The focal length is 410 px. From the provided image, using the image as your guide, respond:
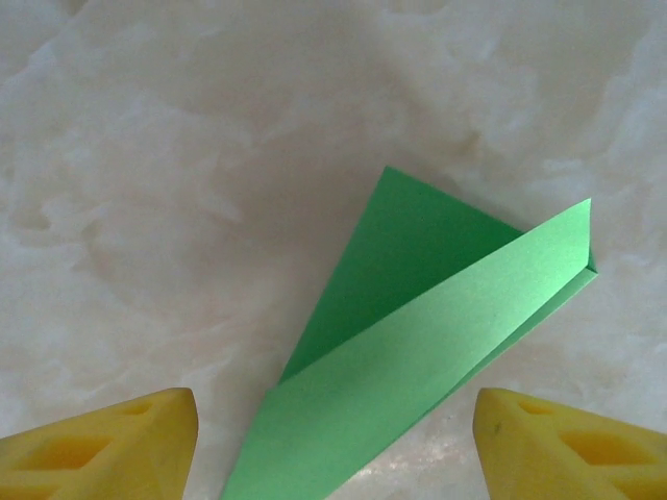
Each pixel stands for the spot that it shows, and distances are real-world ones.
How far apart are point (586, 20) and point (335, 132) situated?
0.091 metres

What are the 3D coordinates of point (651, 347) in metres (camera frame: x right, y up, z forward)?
(0.111, -0.032, 0.141)

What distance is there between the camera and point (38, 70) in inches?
5.59

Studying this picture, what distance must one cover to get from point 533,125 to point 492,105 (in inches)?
0.60

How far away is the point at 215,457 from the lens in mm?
149

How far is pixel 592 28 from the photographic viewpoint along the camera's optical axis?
0.443 ft

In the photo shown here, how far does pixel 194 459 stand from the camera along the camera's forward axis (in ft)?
0.491

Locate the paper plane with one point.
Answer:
[417, 333]

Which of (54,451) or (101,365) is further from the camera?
(101,365)

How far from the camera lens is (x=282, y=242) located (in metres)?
0.143

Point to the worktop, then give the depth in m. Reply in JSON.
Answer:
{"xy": [157, 188], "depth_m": 0.143}

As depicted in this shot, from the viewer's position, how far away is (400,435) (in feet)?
0.459

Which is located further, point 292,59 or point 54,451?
point 292,59

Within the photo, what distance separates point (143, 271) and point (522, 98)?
14.4 cm

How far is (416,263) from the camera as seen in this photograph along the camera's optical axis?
135mm

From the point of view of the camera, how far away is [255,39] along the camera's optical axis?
0.139 metres

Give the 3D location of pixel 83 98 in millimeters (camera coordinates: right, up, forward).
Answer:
(-88, 55, 142)

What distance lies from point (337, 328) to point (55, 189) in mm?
111

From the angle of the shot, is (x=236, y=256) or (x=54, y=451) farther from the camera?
(x=236, y=256)
